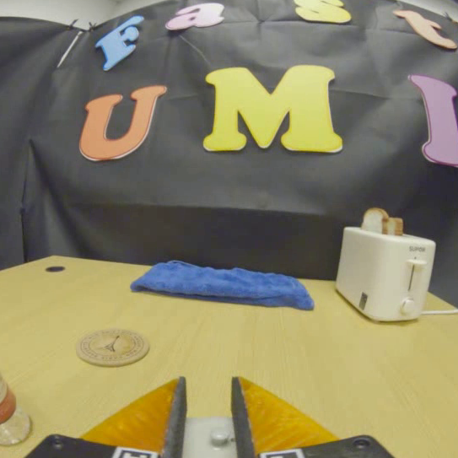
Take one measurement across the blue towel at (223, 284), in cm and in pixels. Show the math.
Physical size ~ 35.4 cm
Edge pixels: (143, 274), (310, 295)
Size in the image = sqrt((310 - 143)**2 + (295 - 274)**2) = 168 px
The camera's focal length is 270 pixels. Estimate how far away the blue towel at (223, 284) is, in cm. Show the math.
Distance = focal length * physical size / size in the image = 270 * 35.4 / 168 = 56.9 cm
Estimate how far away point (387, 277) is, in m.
0.38
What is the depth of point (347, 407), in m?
0.20
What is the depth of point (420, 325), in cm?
36.8
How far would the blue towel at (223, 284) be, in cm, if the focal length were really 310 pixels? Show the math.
Distance = focal length * physical size / size in the image = 310 * 35.4 / 168 = 65.3 cm
